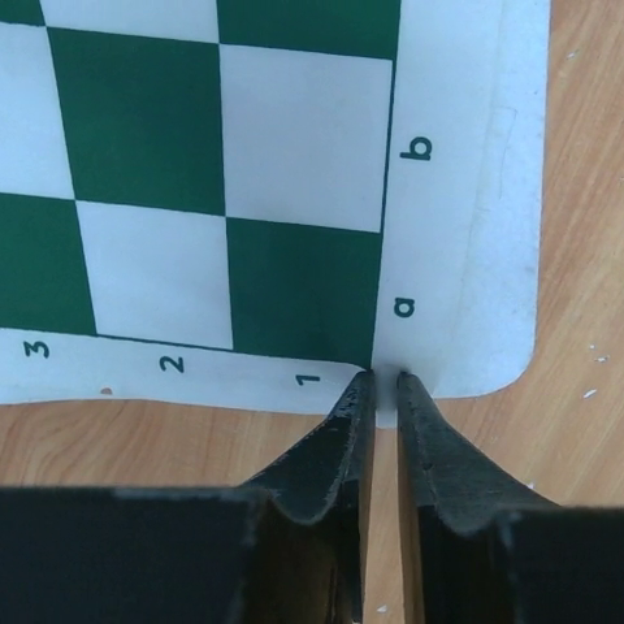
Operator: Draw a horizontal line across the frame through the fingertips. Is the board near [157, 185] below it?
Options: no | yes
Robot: no
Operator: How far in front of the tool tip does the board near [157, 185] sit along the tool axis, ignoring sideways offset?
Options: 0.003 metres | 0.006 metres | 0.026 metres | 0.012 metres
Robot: 0.026 metres
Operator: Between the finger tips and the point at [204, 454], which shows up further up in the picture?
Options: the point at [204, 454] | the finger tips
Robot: the finger tips
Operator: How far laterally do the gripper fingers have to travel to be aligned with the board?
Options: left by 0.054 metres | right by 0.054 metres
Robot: left by 0.054 metres
